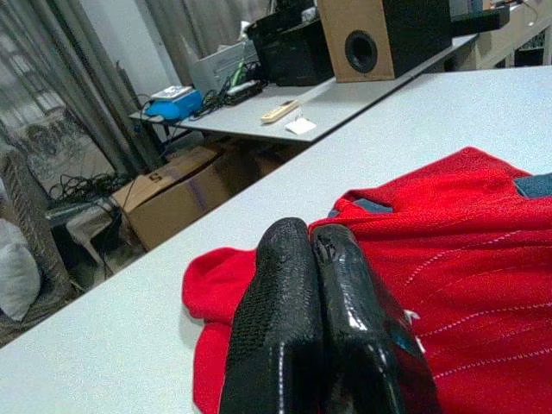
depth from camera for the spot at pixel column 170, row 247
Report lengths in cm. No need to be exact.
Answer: About 58 centimetres.
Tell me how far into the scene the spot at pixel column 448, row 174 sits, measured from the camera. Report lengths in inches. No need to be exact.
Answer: Its depth is about 14 inches.
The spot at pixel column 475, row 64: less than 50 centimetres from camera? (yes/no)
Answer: No.
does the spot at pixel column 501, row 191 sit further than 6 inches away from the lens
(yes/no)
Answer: Yes.
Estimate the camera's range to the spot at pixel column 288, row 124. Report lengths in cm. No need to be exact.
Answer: Looks like 87 centimetres.
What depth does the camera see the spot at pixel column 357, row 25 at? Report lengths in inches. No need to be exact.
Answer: The camera is 36 inches from the spot at pixel column 357, row 25.
